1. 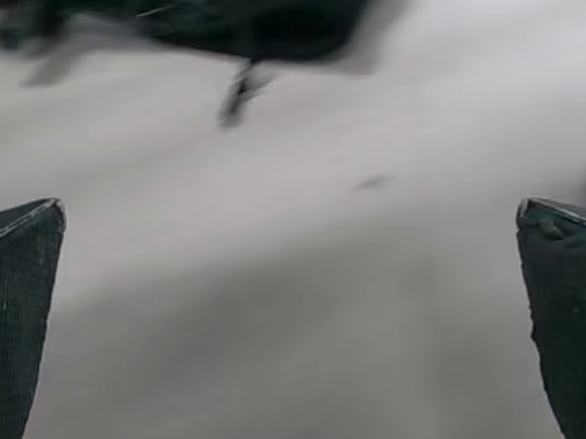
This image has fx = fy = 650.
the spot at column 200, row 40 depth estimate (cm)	29
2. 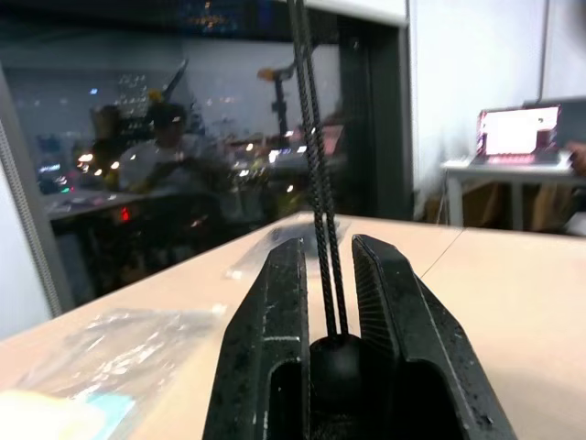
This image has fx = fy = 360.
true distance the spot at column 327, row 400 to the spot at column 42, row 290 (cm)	77
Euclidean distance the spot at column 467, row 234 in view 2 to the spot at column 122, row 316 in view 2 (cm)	56
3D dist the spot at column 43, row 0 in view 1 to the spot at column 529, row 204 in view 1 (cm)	25
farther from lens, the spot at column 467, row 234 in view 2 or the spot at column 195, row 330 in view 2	spot at column 467, row 234 in view 2
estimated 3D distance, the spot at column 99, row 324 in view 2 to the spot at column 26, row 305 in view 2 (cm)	32
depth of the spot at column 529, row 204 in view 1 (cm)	10
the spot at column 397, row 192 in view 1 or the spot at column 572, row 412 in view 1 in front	spot at column 572, row 412 in view 1
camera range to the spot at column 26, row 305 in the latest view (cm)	65
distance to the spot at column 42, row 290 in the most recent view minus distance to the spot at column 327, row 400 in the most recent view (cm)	60
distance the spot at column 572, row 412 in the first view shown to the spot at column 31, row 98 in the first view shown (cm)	23
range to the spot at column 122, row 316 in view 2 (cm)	46
